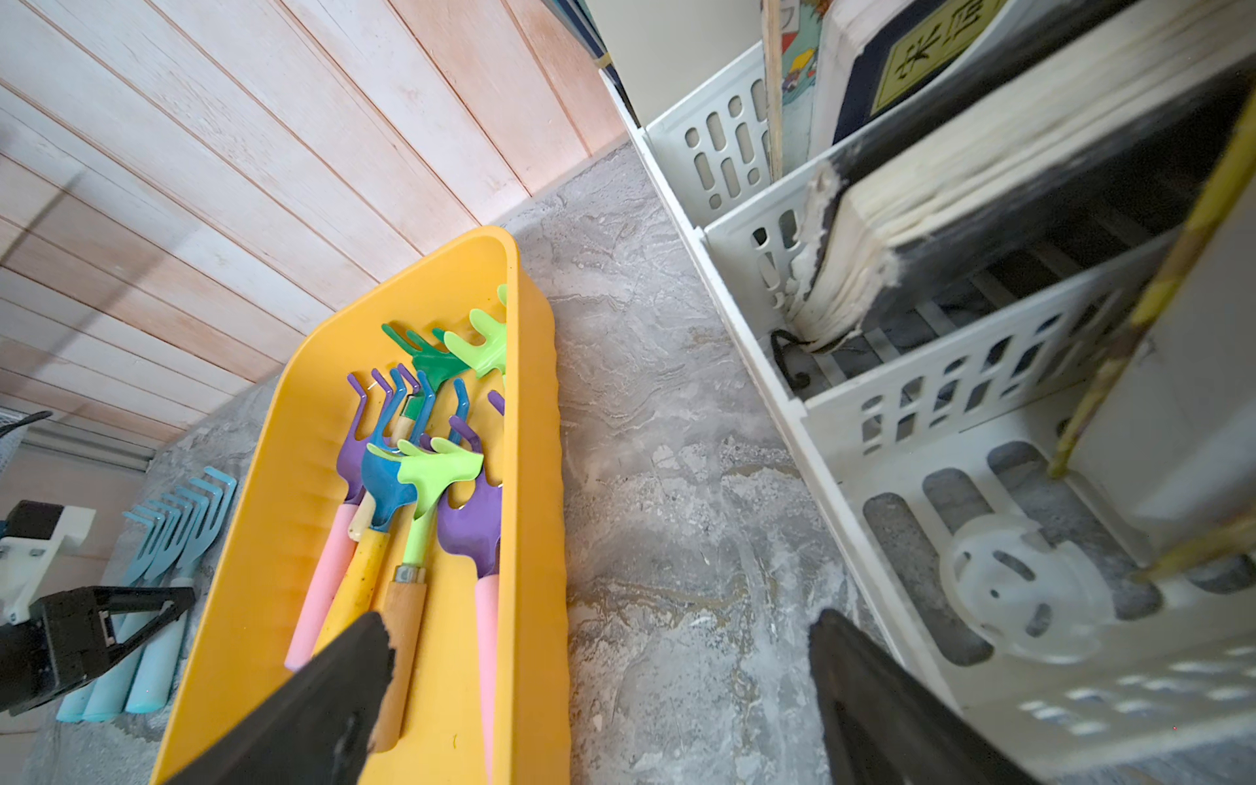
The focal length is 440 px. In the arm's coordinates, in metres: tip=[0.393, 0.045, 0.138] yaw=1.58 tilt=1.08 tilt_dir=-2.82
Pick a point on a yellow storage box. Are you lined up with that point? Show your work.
Yellow storage box: at (536, 474)
Spot straight below the gripper: (753, 653)
Offset right in the image ≈ -0.079 m
Offset up in the image ≈ 0.071 m
Image right, in the arm's axes = (cos(yaw), sin(yaw)) = (cos(1.58), sin(1.58)) = (-0.009, 1.000)
Image up, in the arm's axes = (-sin(yaw), cos(yaw)) = (-1.000, -0.009)
Move = offset right × image right + offset up × image up = -0.079 × (-0.009, 1.000) + 0.071 × (-1.000, -0.009) = (-0.070, -0.080) m
Goal = tip + move = (0.393, 0.045) + (-0.070, -0.080) = (0.323, -0.035) m
Length of the move = √((-0.070)² + (-0.080)²) = 0.106 m
Lined up (within 0.02 m)? 0.106 ≥ 0.02, so no
